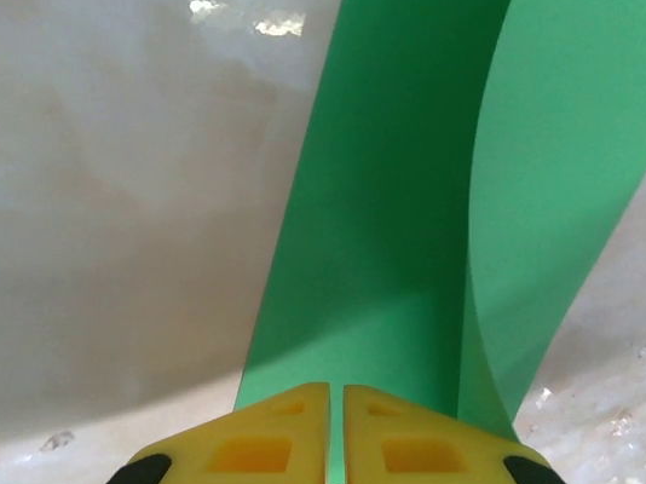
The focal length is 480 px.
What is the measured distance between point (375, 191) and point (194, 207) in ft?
0.115

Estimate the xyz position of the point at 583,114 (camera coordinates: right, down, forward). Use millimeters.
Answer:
(62, -30, 111)

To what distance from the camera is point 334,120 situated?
0.280 ft

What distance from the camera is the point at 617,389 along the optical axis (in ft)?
0.619

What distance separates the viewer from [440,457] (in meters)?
0.071

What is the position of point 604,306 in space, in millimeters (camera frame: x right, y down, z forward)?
(94, 22, 156)

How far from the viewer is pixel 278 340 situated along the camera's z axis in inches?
4.03

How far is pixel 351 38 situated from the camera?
80 millimetres

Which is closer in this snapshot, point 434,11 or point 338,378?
point 434,11

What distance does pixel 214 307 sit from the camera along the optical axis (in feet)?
0.305

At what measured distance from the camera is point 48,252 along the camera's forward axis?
0.076m

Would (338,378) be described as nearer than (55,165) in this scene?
No

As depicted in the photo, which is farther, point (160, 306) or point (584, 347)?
point (584, 347)

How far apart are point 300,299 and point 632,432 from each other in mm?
203

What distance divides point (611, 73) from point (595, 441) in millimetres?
164

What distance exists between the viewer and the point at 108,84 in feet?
0.226

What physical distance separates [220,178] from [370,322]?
4.9 cm

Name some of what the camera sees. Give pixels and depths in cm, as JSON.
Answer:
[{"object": "sheet", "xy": [403, 180], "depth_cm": 9.6}]
